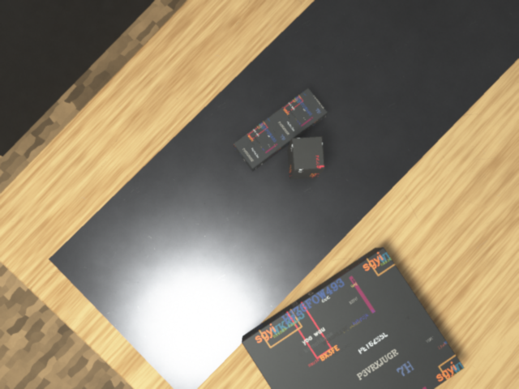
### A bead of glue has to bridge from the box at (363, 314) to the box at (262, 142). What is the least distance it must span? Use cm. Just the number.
16.4

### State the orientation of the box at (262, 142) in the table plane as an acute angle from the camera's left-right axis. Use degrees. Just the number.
37

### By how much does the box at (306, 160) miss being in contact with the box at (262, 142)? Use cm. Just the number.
0.5

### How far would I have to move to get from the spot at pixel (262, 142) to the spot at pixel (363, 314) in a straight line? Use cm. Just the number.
23.9

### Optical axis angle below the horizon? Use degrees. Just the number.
84

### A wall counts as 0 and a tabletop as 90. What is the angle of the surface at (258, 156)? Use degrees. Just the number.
90

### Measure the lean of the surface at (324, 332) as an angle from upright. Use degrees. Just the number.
90

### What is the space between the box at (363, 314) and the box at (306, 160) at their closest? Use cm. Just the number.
11.3

